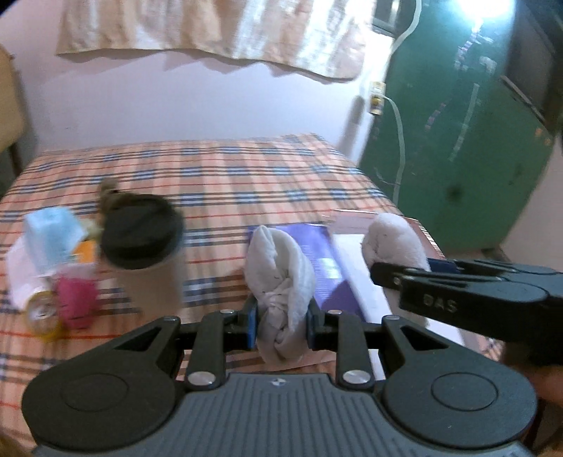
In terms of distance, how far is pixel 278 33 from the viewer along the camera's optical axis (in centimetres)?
79.2

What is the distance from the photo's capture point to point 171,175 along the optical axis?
0.483 meters

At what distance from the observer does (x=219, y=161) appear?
0.554m

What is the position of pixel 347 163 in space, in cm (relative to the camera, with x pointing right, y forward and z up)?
(17.0, 66.1, 20.3)

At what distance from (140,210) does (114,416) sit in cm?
21.1

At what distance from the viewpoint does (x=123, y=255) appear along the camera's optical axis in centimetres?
18.4

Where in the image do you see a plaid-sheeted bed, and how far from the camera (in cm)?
(218,175), 51.1 cm

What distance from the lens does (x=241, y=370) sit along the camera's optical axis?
24.3 cm

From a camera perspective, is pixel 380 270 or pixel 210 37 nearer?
pixel 380 270

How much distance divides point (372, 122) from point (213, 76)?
0.772 m

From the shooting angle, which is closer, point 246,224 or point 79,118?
point 246,224

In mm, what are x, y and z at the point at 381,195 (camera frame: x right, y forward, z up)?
(227, 571, 104)

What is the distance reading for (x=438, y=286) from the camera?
0.110 meters

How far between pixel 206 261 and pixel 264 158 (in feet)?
1.142

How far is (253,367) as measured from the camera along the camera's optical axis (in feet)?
0.812

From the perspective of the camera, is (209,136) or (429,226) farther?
(209,136)

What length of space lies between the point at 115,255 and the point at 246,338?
154 mm

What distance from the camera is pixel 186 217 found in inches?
15.92
